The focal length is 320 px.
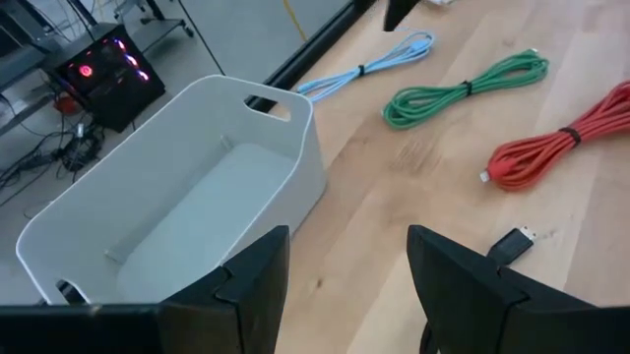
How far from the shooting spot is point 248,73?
219.6cm

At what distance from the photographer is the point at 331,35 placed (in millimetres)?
424

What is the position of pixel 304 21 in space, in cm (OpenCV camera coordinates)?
(-10.4, -128.5, 254.9)

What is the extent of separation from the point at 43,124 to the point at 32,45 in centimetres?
61.8

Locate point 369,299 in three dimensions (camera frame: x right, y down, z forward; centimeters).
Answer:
(3.5, 8.0, 21.4)

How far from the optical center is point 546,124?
264 mm

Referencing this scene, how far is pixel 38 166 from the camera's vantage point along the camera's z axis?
2069mm

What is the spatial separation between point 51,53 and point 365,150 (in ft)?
7.645

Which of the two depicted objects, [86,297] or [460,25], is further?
[460,25]

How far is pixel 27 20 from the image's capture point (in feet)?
6.071

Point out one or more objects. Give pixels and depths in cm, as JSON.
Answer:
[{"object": "white bin", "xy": [187, 201], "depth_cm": 30.8}]

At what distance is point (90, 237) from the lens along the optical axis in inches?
9.88

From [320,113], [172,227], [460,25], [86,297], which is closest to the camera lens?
[86,297]

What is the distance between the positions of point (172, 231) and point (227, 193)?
0.060m

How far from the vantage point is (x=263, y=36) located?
2.491 metres

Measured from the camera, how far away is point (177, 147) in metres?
0.292

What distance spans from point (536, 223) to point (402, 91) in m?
0.159

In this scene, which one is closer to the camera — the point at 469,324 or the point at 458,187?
the point at 469,324
